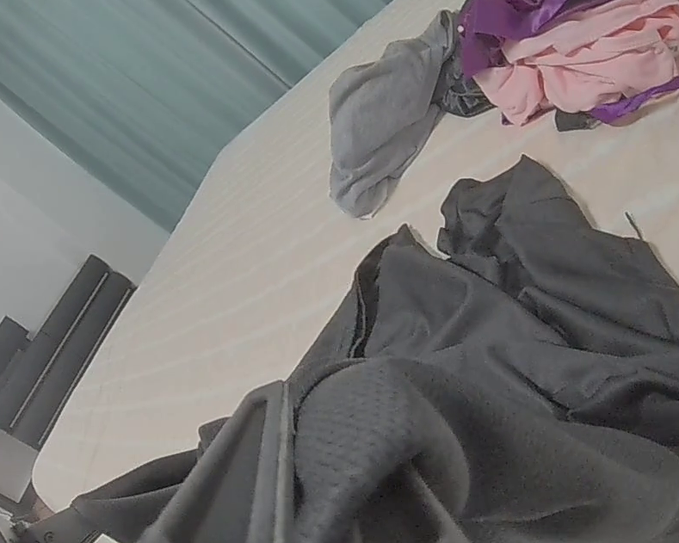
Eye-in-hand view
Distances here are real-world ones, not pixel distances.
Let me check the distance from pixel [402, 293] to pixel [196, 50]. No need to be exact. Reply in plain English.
It comes to 73 inches.
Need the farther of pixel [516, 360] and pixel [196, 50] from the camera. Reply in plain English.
Farther: pixel [196, 50]
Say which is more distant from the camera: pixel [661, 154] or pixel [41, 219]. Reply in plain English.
Pixel [41, 219] is more distant.
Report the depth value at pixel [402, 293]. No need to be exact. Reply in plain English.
16 inches, roughly.
